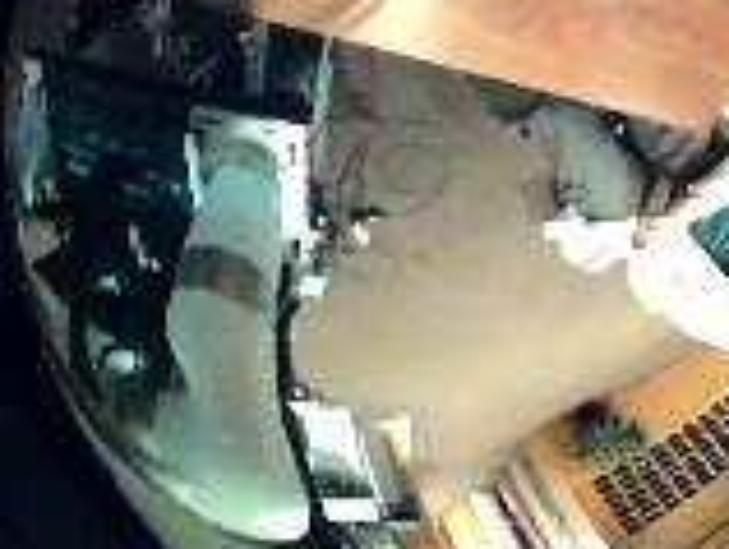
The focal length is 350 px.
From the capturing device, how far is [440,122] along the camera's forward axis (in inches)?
43.33

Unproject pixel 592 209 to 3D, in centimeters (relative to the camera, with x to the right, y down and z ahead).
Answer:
(44.4, -10.9, 61.5)

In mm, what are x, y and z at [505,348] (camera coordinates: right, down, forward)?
(832, 508, 2310)

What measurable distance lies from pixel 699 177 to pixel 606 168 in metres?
0.280

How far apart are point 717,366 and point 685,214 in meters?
4.639

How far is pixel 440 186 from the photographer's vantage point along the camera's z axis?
51.20 inches

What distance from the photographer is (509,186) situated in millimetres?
1294

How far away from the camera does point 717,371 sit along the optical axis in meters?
3.163

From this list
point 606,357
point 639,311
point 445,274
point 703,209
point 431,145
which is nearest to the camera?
point 703,209

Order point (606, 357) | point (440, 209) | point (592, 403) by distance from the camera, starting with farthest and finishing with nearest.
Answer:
point (592, 403), point (606, 357), point (440, 209)

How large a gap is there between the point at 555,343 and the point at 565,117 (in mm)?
2261

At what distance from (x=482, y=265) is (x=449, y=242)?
0.234 meters

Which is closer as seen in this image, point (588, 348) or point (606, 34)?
point (606, 34)

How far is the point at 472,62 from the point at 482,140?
3.242ft

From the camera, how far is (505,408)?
322.3 centimetres

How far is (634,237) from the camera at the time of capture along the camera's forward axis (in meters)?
0.627

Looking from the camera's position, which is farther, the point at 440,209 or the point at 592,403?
the point at 592,403

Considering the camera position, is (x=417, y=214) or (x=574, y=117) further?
(x=417, y=214)

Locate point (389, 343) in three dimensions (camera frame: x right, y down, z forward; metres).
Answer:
(0.112, 0.364, 2.108)

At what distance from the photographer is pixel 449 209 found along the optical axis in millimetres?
1385

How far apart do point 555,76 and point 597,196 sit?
0.444 metres

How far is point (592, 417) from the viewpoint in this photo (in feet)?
12.338

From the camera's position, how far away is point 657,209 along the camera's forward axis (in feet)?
1.832
